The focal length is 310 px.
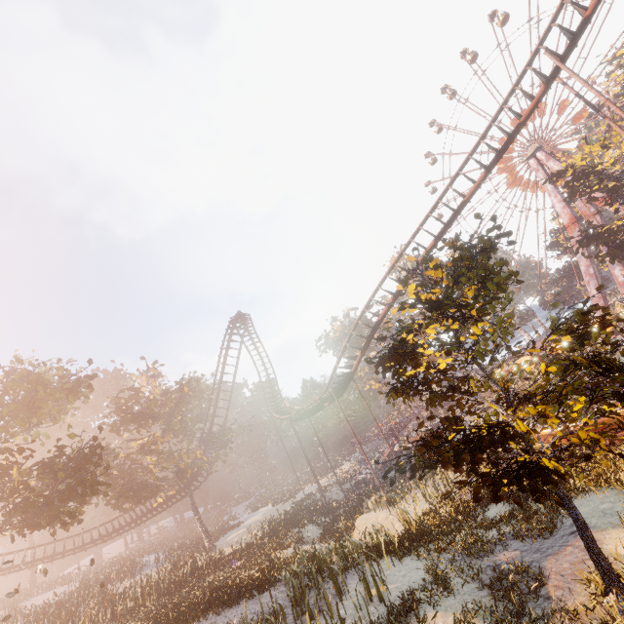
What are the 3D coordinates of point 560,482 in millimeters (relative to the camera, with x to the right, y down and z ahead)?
(9326, 6395, 11727)

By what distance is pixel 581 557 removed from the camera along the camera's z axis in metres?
7.56

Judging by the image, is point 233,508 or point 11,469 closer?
point 11,469

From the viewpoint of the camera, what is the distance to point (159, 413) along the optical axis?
39.4 m

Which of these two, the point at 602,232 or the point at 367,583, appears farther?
the point at 602,232

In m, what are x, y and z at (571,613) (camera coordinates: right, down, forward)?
(5.08, 5.90, 6.10)

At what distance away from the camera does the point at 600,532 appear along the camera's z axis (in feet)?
26.3

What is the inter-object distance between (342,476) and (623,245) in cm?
4009

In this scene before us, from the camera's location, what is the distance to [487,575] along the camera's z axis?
8430 millimetres

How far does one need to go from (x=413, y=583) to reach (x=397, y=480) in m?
19.5

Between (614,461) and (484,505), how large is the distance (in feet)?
17.3

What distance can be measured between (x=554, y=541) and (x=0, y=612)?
62.1 m

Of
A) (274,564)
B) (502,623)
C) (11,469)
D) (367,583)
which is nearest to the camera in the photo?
(502,623)

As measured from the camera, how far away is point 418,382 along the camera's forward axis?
8.14 m

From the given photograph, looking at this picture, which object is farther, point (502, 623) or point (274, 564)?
point (274, 564)

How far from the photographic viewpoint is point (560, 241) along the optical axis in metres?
58.2

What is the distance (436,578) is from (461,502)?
7.06 meters

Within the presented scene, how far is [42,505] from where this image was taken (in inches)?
627

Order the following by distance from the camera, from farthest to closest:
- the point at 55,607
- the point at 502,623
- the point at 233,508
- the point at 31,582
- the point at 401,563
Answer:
1. the point at 233,508
2. the point at 31,582
3. the point at 55,607
4. the point at 401,563
5. the point at 502,623

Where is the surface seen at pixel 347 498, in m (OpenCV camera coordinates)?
(3.44, 18.03, 30.12)

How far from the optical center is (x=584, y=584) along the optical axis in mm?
6695

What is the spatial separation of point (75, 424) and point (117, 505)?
52.0 metres

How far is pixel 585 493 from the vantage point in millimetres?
9977
